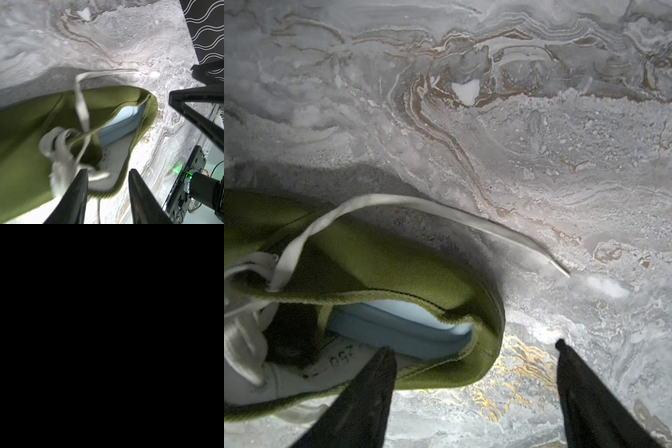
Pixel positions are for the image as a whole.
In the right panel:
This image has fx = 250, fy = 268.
sideways offset of the olive canvas shoe at pixel column 362, row 263 from fingertips: Left by 7 cm.
the olive canvas shoe at pixel column 362, row 263 forward distance from tips along the tool axis: 7 cm.
